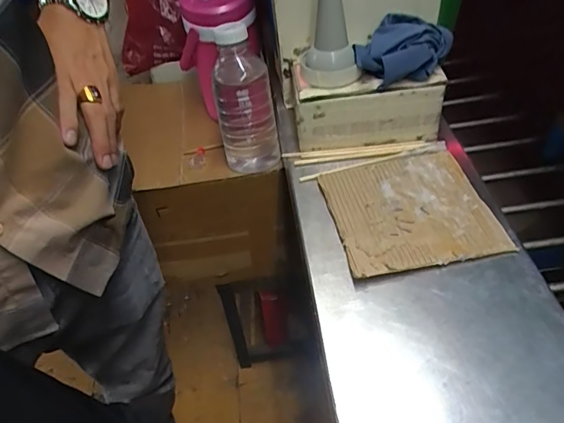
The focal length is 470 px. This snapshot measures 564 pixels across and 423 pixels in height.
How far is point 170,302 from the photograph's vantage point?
1.499 meters

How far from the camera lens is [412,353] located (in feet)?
1.429

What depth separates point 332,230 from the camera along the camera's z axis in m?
0.545

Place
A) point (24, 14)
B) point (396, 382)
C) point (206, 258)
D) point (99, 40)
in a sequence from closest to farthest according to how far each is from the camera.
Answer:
point (396, 382), point (24, 14), point (99, 40), point (206, 258)

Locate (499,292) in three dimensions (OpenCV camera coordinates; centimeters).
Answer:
(22.2, 8.3, 47.5)

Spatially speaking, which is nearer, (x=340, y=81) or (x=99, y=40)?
(x=99, y=40)

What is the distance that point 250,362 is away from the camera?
4.261 ft

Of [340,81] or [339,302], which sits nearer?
[339,302]

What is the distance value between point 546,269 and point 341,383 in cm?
44.1

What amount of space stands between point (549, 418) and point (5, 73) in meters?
0.537

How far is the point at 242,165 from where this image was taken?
0.806 m

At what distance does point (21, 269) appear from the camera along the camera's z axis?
43.9cm

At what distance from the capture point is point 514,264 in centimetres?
49.5

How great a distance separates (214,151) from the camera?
0.862 m

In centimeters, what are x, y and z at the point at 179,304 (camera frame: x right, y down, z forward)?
(-33.6, 30.3, 150.5)

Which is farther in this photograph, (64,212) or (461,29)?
(461,29)

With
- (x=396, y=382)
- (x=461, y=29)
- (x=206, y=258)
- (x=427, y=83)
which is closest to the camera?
(x=396, y=382)

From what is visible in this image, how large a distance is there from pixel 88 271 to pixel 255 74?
37.9 centimetres

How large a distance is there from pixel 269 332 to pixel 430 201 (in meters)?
0.775

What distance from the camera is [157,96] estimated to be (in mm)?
983

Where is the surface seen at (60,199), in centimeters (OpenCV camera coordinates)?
(-22.1, -1.2, 46.2)

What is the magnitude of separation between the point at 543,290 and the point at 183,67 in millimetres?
730

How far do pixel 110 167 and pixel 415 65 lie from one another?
39.0 centimetres
